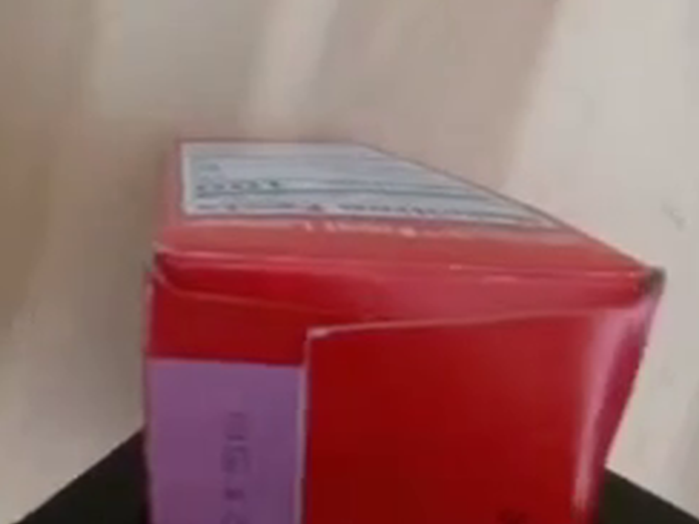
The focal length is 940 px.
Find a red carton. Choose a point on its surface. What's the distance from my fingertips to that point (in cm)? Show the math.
Where the fingertips would meet: pixel (346, 462), depth ≈ 10.9 cm
Red carton: pixel (396, 333), depth ≈ 7.2 cm
Ahead = object depth - fingertip depth = 7.2 - 10.9 = -3.7 cm
Right of the fingertips ≈ 0.0 cm
Down from the fingertips ≈ -1.6 cm
Distance = √(ahead² + right² + down²) = √((-3.7)² + 0.0² + (-1.6)²) = 4.0 cm
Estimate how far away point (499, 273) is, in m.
0.07
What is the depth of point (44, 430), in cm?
19.8
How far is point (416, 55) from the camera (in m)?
0.19
